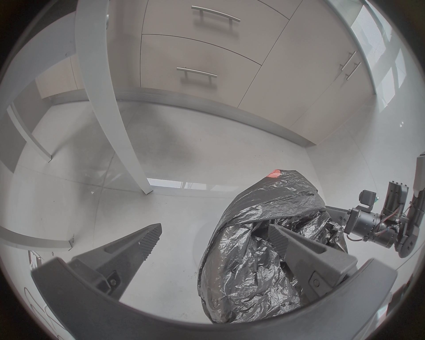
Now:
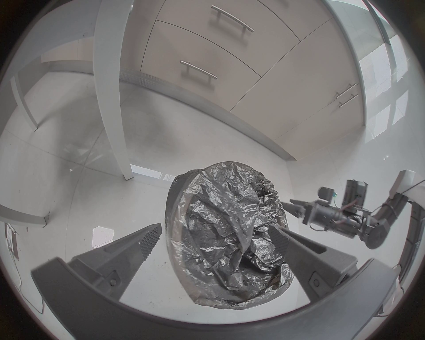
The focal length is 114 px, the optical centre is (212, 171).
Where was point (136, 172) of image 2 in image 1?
[155, 185]
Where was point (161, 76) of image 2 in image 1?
[162, 88]
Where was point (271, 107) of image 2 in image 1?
[278, 94]
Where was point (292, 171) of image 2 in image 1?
[314, 157]
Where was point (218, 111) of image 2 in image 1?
[226, 110]
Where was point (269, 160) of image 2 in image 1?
[288, 150]
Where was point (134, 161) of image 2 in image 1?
[150, 174]
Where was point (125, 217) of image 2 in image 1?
hidden
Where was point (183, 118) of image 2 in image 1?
[192, 124]
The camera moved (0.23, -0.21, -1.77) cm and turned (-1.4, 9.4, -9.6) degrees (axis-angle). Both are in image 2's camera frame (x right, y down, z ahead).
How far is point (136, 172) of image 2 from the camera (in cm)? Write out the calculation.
Same point in image 1: (155, 185)
Lens distortion: too large to triangulate
Depth ≈ 32.0 cm
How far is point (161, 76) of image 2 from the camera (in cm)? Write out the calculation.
Same point in image 1: (162, 88)
Lens distortion: too large to triangulate
Depth ≈ 37.3 cm
